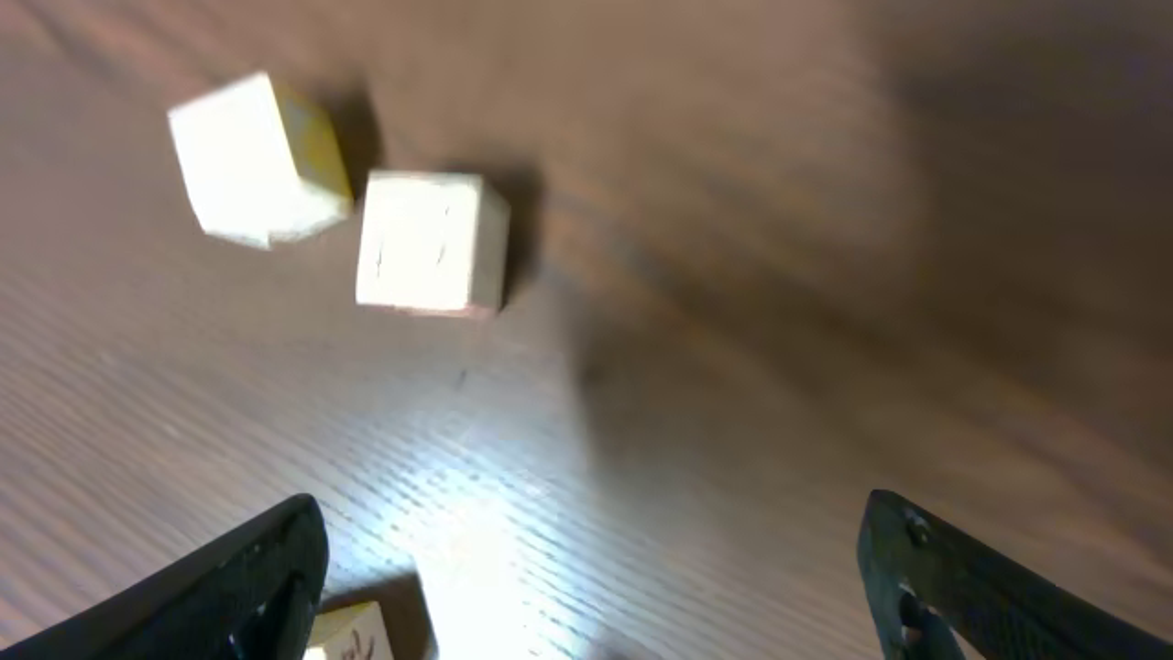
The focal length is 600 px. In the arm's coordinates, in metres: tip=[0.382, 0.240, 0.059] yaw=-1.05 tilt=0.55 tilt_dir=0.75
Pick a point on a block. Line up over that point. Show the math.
Block: pixel (263, 167)
Going straight down, the gripper lands at: (615, 481)
Error right in the image ≈ -0.089 m
Error up in the image ≈ 0.081 m
Image right, in the arm's axes = (cos(yaw), sin(yaw)) = (cos(-1.05), sin(-1.05)) = (0.498, -0.867)
Image up, in the arm's axes = (-sin(yaw), cos(yaw)) = (0.867, 0.498)
Move = error right × image right + error up × image up = -0.089 × (0.498, -0.867) + 0.081 × (0.867, 0.498) = (0.026, 0.118) m
Goal = tip + move = (0.382, 0.240) + (0.026, 0.118) = (0.408, 0.358) m
Length of the move = √(0.026² + 0.118²) = 0.121 m
Lined up to begin with (within 0.02 m)? 0.121 ≥ 0.02, so no
